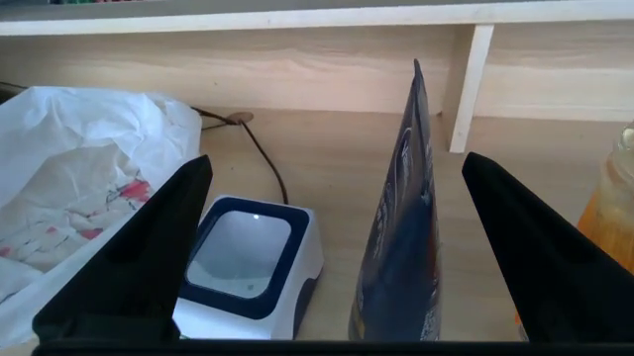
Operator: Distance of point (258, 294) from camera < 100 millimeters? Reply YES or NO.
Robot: NO.
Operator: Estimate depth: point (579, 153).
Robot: 397 millimeters.
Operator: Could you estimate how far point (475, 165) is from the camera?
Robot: 112 millimeters.
